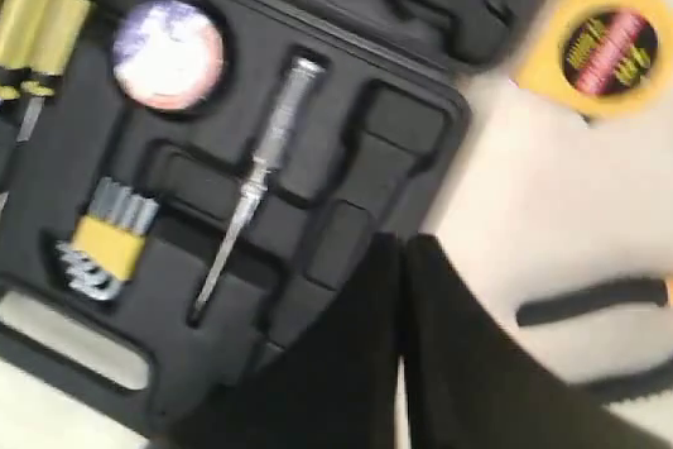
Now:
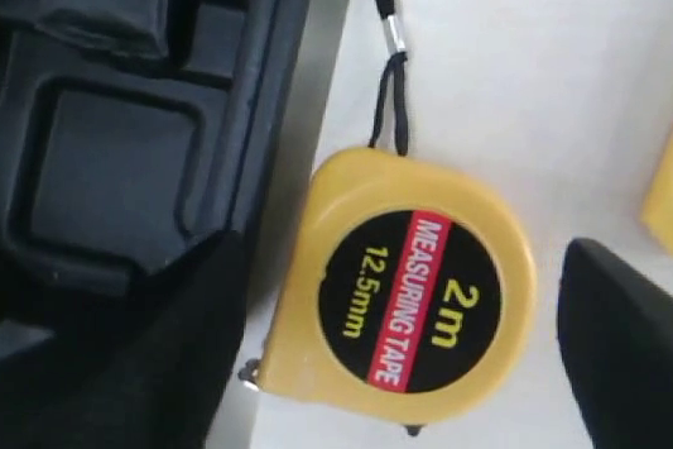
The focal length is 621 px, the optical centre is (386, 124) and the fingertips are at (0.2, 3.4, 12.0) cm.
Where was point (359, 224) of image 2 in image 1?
[593, 11]
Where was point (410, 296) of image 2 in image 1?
[609, 49]
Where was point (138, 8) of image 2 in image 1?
out of view
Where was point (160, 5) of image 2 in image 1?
out of view
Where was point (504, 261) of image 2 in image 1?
[664, 41]
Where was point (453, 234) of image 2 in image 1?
[641, 24]
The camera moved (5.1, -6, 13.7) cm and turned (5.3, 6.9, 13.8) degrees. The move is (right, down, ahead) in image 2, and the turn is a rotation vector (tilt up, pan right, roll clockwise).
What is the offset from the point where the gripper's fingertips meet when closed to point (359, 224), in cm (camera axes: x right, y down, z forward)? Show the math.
Same point in image 1: (593, 11)
Lens distortion: small
Corrected for the turn = (593, 11) rotated by (-5.3, -6.9, -13.8) degrees = (487, 36)
Shift in y = 36 − 224 = -188 px
Pixels from centre = 36 − 124 = -88 px
Depth = (focal length × move down − pixels from centre × move ahead) / shift = (621 × (-6) − (-88) × 13.7) / (-188) = (-3726 − (-1205.6)) / (-188) = -2520.4 / (-188) = 13.4 cm
Right of the camera = (x − centre x) × depth / focal length = (359 − 386) × 13.4 / 621 = -0.6 cm
Down from the camera = (y − centre y) × depth / focal length = (224 − 124) × 13.4 / 621 = 2.2 cm
From the fingertips = (right, down, depth) − fingertips = (-0.6, 2.2, 13.4) − (0.2, 3.4, 12.0) = (-0.8, -1.2, 1.4) cm
Between the fingers? no
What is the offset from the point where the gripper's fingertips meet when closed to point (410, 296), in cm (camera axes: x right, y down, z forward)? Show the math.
Same point in image 1: (609, 49)
Lens distortion: small
Corrected for the turn = (609, 49) rotated by (-5.3, -6.9, -13.8) degrees = (510, 68)
Shift in y = 68 − 296 = -228 px
Pixels from centre = 68 − 124 = -56 px
Depth = (focal length × move down − pixels from centre × move ahead) / shift = (621 × (-6) − (-56) × 13.7) / (-228) = (-3726 − (-767.2)) / (-228) = -2958.8 / (-228) = 13.0 cm
Right of the camera = (x − centre x) × depth / focal length = (410 − 386) × 13.0 / 621 = 0.5 cm
Down from the camera = (y − centre y) × depth / focal length = (296 − 124) × 13.0 / 621 = 3.6 cm
From the fingertips = (right, down, depth) − fingertips = (0.5, 3.6, 13.0) − (0.2, 3.4, 12.0) = (0.3, 0.2, 1.0) cm
Between the fingers? maybe
